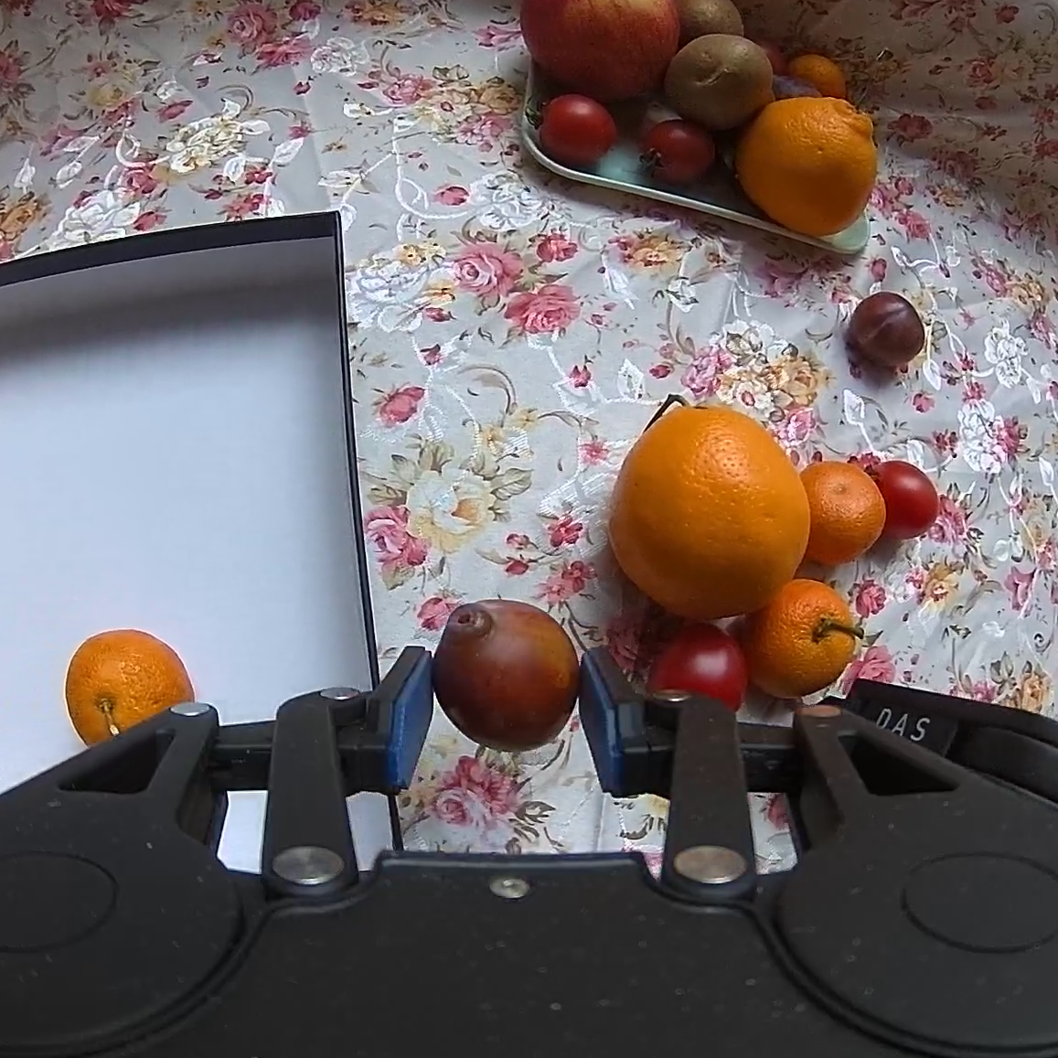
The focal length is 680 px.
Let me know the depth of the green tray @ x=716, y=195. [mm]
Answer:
~297 mm
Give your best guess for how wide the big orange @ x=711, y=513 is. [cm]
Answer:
~6.4 cm
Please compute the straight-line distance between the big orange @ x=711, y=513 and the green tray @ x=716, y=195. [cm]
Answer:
~18.9 cm
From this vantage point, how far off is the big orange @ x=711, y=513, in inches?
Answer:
~7.6 in
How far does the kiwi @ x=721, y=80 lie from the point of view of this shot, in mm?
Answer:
~246 mm
